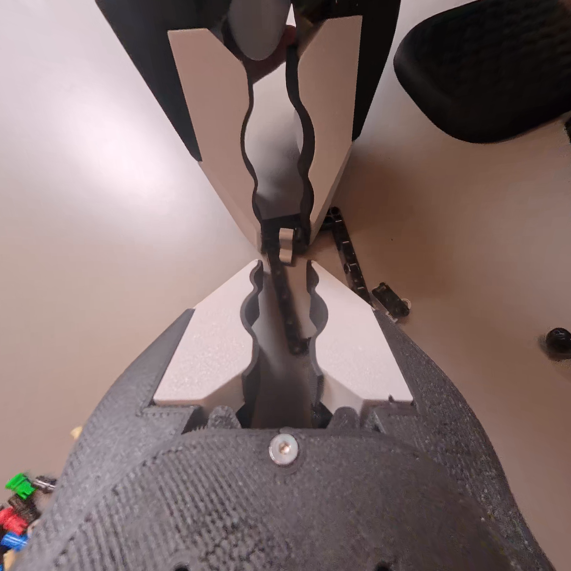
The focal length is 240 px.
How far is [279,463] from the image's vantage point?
5.1cm

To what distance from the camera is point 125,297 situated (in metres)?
0.149

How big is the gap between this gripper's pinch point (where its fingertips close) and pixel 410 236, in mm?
93

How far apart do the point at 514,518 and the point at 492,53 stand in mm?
304

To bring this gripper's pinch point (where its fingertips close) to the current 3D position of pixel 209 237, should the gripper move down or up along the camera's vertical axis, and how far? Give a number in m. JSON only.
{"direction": "up", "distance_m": 0.018}

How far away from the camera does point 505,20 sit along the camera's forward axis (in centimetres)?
20.6

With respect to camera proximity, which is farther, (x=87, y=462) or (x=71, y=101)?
(x=71, y=101)

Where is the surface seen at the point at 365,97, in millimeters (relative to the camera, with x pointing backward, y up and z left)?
(-103, 81, -35)

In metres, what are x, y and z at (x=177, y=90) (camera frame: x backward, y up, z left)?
(-0.089, 0.072, 0.040)

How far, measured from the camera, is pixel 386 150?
18.9 cm

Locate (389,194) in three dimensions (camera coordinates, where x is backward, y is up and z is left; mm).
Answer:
(-178, 67, -77)

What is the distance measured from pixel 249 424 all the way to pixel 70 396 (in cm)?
10.0

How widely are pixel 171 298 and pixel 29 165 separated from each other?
144 mm

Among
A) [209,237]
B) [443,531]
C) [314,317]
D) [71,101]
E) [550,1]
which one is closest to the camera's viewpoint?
[443,531]

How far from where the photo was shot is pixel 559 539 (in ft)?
0.413

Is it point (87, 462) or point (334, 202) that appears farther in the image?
point (334, 202)

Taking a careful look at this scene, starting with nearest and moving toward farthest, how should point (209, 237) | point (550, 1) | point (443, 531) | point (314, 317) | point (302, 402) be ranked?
point (443, 531) → point (314, 317) → point (302, 402) → point (209, 237) → point (550, 1)

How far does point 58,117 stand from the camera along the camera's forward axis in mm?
181

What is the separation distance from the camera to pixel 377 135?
7.57 inches

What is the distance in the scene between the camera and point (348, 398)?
0.065 meters

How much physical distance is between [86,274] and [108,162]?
85 millimetres

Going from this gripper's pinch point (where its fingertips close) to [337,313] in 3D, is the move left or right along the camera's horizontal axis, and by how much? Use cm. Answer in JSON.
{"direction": "right", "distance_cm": 2.1}

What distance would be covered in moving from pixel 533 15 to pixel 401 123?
160mm

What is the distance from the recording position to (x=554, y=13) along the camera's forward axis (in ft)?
0.695

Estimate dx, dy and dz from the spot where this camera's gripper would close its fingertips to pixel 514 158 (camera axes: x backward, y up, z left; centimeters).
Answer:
(-4.0, 8.8, -18.4)

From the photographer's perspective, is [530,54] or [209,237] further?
[530,54]

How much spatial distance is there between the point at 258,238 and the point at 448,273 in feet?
0.431
